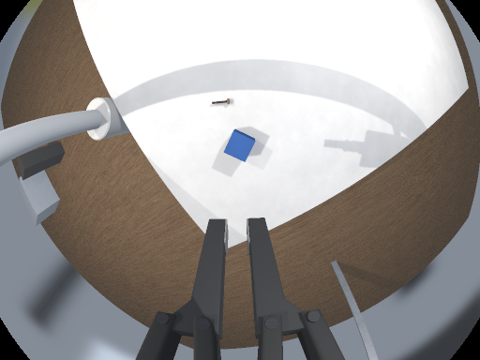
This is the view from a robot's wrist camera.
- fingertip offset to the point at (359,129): Right 0.232 m, up 0.031 m and forward 0.197 m.
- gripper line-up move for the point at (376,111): Right 0.274 m and up 0.075 m.
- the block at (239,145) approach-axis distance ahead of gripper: 0.168 m.
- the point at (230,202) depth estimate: 0.325 m.
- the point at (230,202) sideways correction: Left 0.014 m.
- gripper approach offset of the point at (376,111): 0.200 m.
